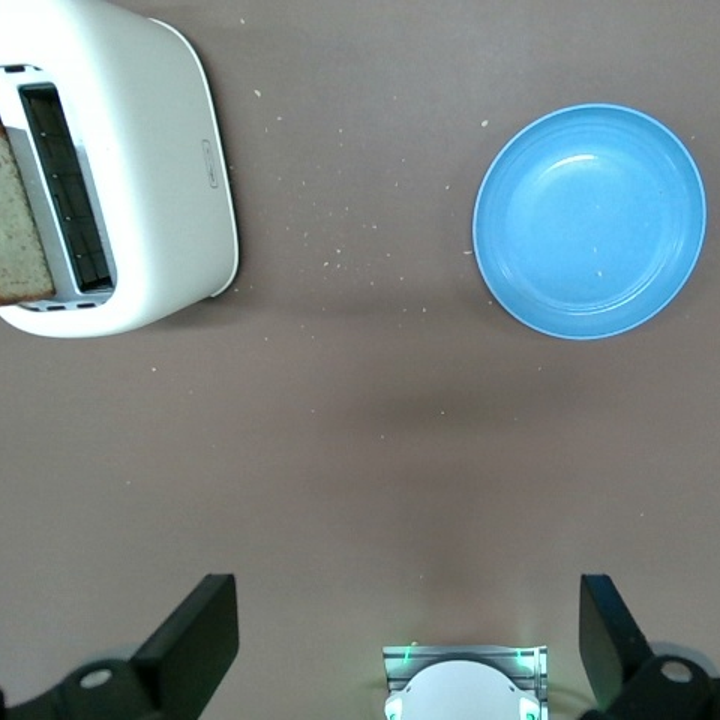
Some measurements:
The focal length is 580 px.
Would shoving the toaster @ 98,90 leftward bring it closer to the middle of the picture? no
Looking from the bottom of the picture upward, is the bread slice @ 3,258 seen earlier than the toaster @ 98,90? yes
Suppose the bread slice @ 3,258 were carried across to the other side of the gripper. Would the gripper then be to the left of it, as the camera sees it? yes
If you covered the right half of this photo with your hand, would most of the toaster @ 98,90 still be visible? yes
